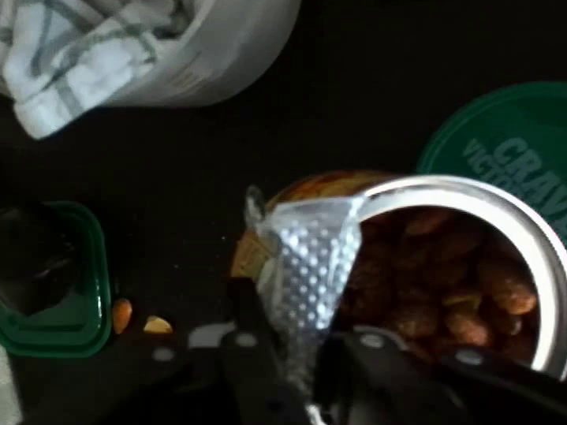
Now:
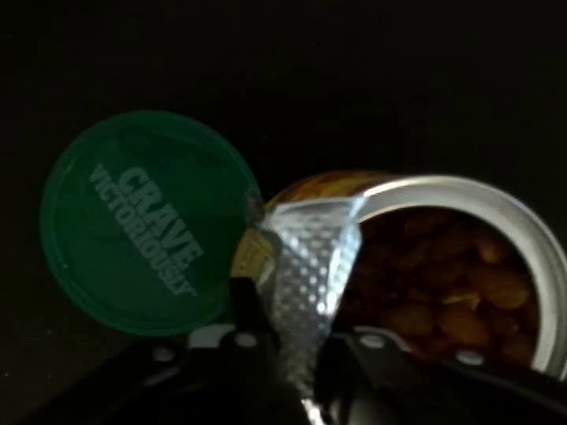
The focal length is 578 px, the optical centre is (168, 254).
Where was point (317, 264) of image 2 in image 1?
moved
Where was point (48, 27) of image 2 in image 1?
[417, 24]
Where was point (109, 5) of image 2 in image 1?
out of view
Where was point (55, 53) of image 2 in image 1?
[424, 46]
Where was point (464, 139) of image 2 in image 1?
out of view
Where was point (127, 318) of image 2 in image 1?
hidden
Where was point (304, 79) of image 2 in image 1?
out of view
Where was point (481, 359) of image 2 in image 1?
on the gripper
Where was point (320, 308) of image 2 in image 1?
moved
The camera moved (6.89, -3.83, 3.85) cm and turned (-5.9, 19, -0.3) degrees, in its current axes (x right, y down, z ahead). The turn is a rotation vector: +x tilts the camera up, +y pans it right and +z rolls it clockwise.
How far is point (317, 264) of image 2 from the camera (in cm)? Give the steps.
Same point in image 1: it moved, so can't triangulate
Depth by eye ≈ 14.2 cm
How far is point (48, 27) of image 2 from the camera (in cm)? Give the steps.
Same point in image 1: (417, 24)
Lens distortion: small
With the camera's turn undone = (417, 24) rotated by (5.9, -19, 0.3) degrees = (219, -25)
Shift in x = 219 − 48 = 171 px
Pixels from centre = 219 − 168 = 51 px
Depth = (focal length × move right − pixels from centre × move ahead) / shift = (578 × 6.89 − 51 × 3.85) / 171 = (3982.42 − 196.35) / 171 = 3786.07 / 171 = 22.1 cm
